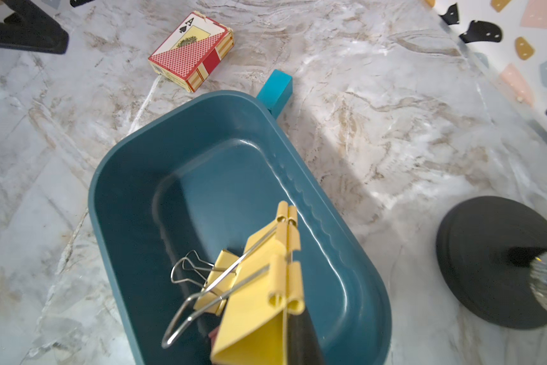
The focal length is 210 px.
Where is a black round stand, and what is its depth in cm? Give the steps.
Position in the image: (491, 232)
Edge pixels: (490, 322), (506, 198)
Apparent span = √((506 − 490)² + (322 − 198)²) = 125 px
Physical span ≈ 10.8 cm
Depth = focal length × physical span ÷ apparent span = 210 × 10.8 ÷ 125 = 18.1 cm
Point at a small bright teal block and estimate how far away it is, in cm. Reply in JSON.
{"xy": [275, 93], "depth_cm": 24.6}
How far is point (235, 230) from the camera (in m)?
0.224
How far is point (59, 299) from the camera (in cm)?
21.5
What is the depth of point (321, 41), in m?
0.297
